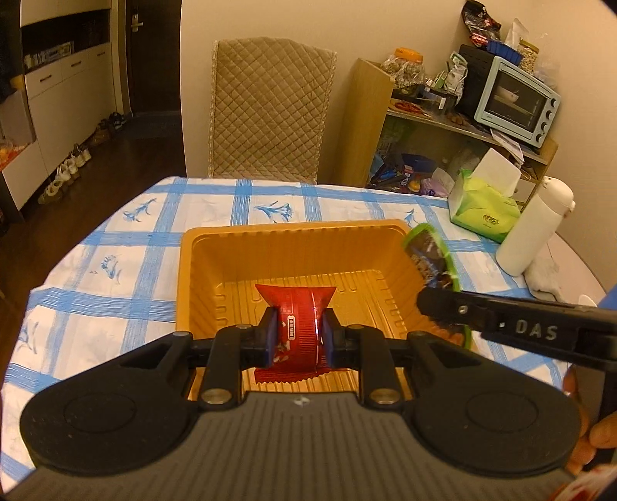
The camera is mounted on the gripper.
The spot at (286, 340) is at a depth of 13.1cm.
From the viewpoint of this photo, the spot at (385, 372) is 7.0cm away.
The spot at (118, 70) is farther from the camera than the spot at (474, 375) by 194.5cm.
